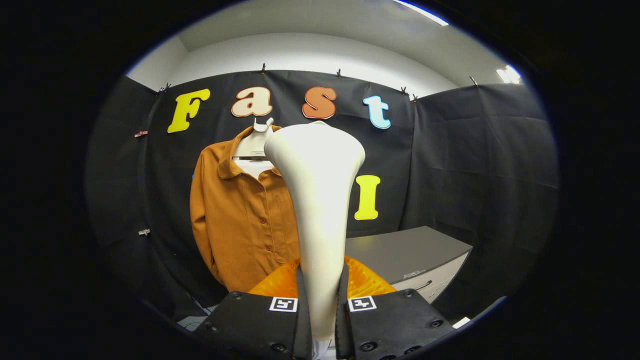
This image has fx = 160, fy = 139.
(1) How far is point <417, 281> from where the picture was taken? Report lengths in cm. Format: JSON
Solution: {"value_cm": 32.2}
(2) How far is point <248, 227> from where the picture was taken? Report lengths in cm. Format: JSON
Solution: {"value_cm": 40.5}
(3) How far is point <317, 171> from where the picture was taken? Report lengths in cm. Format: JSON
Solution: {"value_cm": 10.4}
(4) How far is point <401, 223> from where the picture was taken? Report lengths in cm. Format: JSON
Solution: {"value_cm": 108.5}
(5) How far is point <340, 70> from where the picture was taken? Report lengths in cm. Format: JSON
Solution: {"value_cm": 85.7}
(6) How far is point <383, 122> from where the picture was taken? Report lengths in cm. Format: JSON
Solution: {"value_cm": 93.9}
